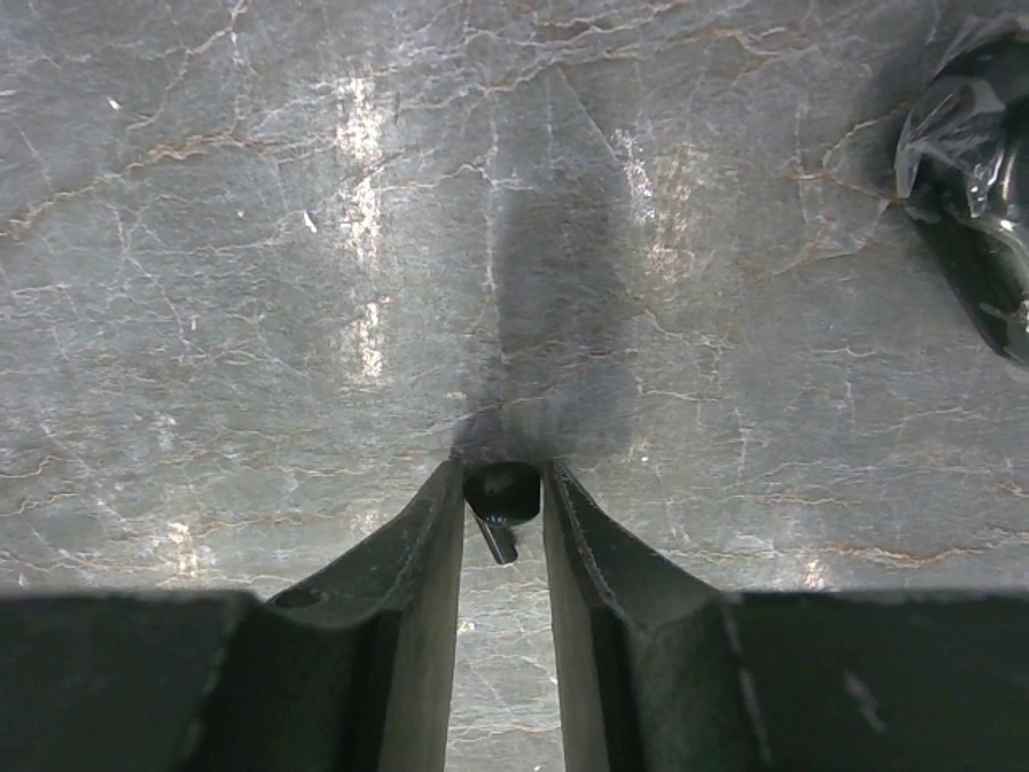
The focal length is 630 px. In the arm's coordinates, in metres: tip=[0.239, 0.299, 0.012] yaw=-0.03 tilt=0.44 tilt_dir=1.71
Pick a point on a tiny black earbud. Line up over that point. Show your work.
Tiny black earbud: pixel (507, 500)
Going straight down, the gripper lands at: (503, 475)
Error right in the picture ≈ 0.001 m
Error up in the picture ≈ -0.004 m
Picture right, in the arm's axes = (cos(yaw), sin(yaw)) = (cos(-0.03), sin(-0.03)) = (1.000, -0.030)
Picture up, in the arm's axes = (-sin(yaw), cos(yaw)) = (0.030, 1.000)
Move = error right * picture right + error up * picture up = 0.001 * (1.000, -0.030) + (-0.004) * (0.030, 1.000) = (0.001, -0.004) m
Target = tip + move = (0.239, 0.299) + (0.001, -0.004) = (0.240, 0.295) m
Length of the move = sqrt(0.001^2 + (-0.004)^2) = 0.004 m
Lined up before the move (within 0.02 m)? 0.004 < 0.02, so yes
